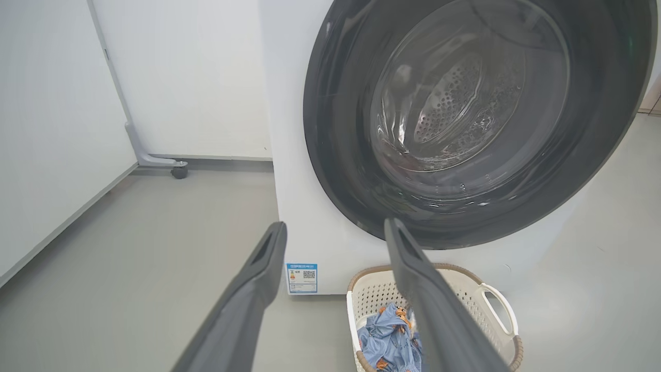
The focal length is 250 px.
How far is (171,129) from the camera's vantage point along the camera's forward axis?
35.20 inches

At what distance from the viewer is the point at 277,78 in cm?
32.8

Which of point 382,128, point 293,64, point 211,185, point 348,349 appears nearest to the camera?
point 293,64

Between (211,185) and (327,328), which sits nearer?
(327,328)

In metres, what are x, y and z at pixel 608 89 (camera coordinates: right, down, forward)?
(0.395, -0.154, 0.333)

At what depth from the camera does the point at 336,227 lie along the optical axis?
18.82 inches

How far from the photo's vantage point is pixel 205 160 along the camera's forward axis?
99.5 centimetres

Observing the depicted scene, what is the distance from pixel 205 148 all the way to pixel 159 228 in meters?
0.33

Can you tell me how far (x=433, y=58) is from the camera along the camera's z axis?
356 millimetres

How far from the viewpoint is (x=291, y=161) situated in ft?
1.30

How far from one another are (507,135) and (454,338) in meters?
0.47

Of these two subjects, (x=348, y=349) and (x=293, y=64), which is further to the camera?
(x=348, y=349)

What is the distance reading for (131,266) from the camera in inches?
25.68

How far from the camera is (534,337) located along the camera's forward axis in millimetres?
561

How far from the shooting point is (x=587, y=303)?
2.085 feet

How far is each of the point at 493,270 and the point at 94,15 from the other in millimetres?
1281

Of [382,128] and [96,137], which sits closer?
[382,128]

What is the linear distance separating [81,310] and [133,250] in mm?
184

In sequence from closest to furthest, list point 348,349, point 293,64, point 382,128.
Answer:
point 293,64 → point 382,128 → point 348,349

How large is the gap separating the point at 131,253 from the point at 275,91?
65.9cm

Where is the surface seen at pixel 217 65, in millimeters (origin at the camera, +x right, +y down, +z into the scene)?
(-349, -415, 780)

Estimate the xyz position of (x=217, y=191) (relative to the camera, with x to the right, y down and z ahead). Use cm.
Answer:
(-42.6, -2.5, 95.8)

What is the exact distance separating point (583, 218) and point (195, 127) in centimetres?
150.8
